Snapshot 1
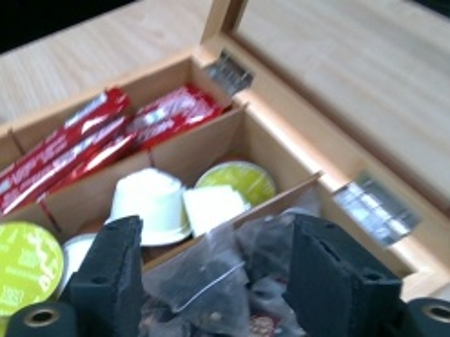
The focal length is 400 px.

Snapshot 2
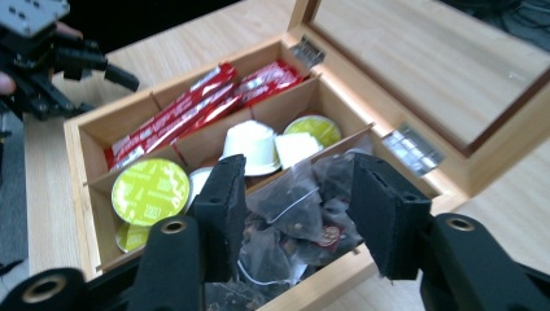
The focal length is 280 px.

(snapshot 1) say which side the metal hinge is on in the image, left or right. right
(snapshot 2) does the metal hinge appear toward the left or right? right
